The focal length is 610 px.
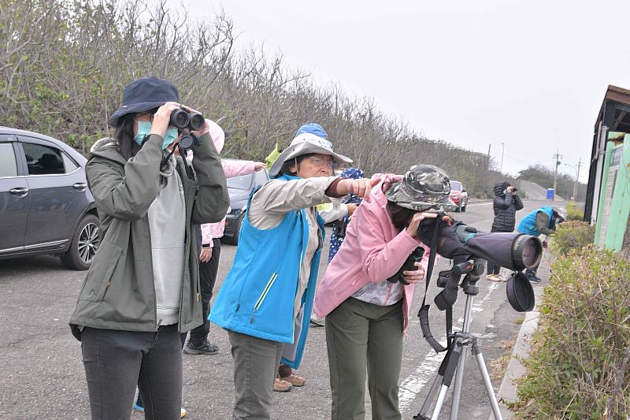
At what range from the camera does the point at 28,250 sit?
737 centimetres

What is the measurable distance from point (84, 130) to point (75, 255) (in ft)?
25.9

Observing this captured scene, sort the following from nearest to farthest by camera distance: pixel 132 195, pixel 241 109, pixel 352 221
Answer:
1. pixel 132 195
2. pixel 352 221
3. pixel 241 109

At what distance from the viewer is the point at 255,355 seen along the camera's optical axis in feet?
8.74

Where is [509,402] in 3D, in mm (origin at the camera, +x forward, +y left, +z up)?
(3930, -1259, -1242)

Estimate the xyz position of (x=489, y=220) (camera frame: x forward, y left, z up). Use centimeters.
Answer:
(2797, -802, -47)

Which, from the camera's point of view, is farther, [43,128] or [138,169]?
[43,128]

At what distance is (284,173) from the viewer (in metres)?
3.03

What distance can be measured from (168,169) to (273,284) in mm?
685

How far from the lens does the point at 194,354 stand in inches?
201

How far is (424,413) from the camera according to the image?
114 inches

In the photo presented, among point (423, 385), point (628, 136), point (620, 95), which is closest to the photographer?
point (423, 385)

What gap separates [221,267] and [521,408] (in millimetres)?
6595

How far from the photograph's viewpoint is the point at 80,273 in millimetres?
8133

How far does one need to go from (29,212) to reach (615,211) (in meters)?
6.89

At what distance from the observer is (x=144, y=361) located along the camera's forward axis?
2375 mm

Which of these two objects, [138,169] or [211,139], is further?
[211,139]

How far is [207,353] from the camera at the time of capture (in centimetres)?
515

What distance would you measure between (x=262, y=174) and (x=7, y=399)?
356 inches

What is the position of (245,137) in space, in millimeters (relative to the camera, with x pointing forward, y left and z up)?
(23656, 2711, 2818)

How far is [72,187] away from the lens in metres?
7.89

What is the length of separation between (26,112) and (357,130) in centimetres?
2261

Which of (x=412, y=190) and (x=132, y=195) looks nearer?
(x=132, y=195)
